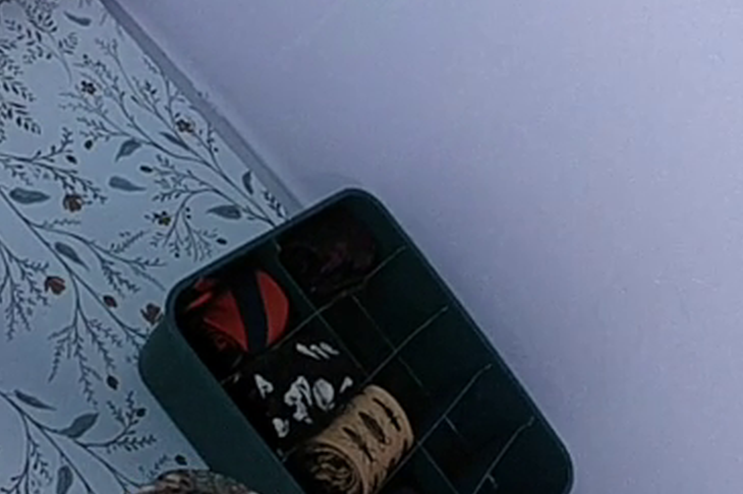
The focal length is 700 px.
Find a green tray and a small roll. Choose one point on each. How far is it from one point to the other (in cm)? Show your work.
Green tray: pixel (487, 462), depth ≈ 52.1 cm
Small roll: pixel (351, 458), depth ≈ 42.2 cm
Difference across the image ≈ 12.1 cm
Depth difference = 52.1 − 42.2 = 9.9 cm
Straight-line distance = √(difference across the image² + depth difference²) = √(12.1² + 9.9²) = 15.6 cm
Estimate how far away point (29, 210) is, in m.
0.48
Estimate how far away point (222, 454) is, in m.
0.44
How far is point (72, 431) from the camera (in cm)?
42.7
